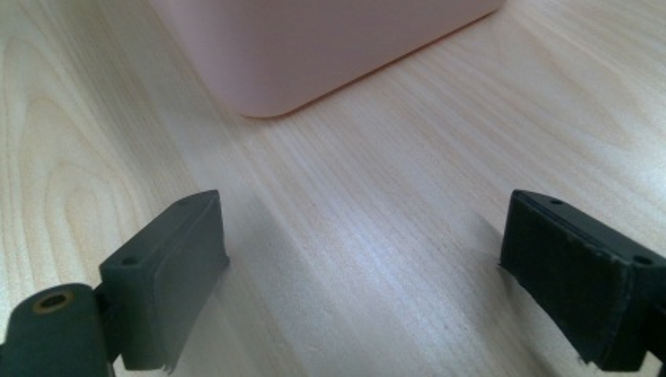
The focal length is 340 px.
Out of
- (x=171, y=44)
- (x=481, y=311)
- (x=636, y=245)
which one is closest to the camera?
(x=636, y=245)

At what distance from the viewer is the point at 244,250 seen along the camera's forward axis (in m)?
0.13

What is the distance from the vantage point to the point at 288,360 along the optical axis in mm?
111

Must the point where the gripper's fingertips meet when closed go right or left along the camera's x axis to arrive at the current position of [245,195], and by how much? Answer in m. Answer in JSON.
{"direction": "left", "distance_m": 0.045}

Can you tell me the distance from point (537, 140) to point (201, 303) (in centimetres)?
14.5

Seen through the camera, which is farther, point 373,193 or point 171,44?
point 171,44

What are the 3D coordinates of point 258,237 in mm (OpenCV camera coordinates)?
(-29, 19, 132)

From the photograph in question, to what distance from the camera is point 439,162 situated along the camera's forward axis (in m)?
0.14

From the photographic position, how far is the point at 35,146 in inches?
6.22

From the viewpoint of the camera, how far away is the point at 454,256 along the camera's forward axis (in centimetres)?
12.5

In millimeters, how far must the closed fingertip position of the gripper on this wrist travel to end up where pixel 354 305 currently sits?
35

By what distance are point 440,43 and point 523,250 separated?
0.13 meters

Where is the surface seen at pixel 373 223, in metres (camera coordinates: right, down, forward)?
(0.016, 0.014, 0.132)

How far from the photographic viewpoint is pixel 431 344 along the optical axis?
4.40 inches

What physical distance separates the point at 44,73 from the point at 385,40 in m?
0.18

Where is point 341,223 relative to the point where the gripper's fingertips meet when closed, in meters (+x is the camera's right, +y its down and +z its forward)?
(-0.005, 0.007, 0.021)

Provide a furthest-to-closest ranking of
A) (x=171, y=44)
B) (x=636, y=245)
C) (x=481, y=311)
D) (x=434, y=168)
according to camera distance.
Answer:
(x=171, y=44) > (x=434, y=168) > (x=481, y=311) > (x=636, y=245)

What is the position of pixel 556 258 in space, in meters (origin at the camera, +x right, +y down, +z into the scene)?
(0.051, 0.016, 0.077)

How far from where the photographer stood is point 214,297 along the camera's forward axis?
116 mm

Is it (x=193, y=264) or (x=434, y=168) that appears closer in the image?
(x=193, y=264)

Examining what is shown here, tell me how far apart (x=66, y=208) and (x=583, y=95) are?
9.22 inches

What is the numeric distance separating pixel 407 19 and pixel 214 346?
0.15 meters

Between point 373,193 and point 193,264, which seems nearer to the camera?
point 193,264

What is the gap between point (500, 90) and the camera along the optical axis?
0.528 feet

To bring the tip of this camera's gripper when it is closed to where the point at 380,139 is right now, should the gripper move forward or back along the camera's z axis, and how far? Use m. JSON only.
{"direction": "forward", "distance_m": 0.039}

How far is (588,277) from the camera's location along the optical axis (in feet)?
0.23

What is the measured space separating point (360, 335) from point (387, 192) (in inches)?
2.16
